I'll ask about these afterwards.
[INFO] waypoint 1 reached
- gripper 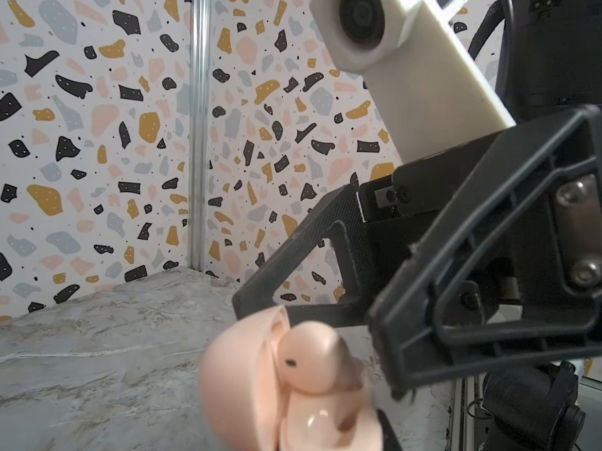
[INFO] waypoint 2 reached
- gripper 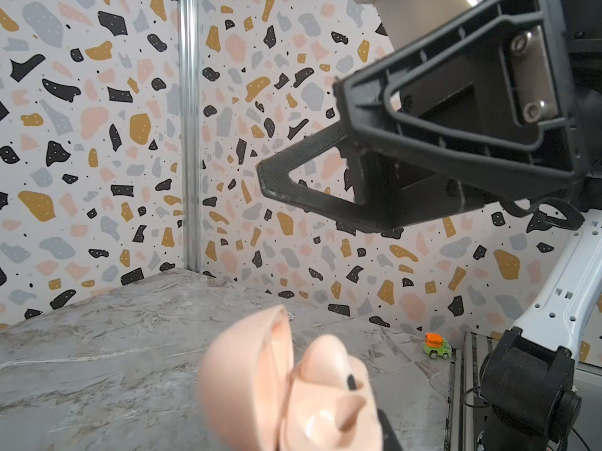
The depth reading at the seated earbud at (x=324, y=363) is 7.8 centimetres.
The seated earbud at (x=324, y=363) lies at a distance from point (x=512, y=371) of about 33.0 centimetres.
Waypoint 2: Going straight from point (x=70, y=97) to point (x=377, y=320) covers 74.3 centimetres.
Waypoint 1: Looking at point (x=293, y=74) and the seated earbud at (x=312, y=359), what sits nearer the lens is the seated earbud at (x=312, y=359).
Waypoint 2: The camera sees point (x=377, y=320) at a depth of 74.6 centimetres.
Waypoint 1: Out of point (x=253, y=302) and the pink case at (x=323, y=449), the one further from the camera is point (x=253, y=302).
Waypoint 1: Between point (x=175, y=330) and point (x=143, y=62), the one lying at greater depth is point (x=143, y=62).
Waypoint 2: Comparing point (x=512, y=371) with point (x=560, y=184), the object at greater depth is point (x=512, y=371).
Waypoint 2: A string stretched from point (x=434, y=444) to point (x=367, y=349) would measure 20.4 centimetres.
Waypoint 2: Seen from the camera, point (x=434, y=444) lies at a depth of 38.4 centimetres.
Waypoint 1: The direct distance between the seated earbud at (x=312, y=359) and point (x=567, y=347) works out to 6.8 centimetres.
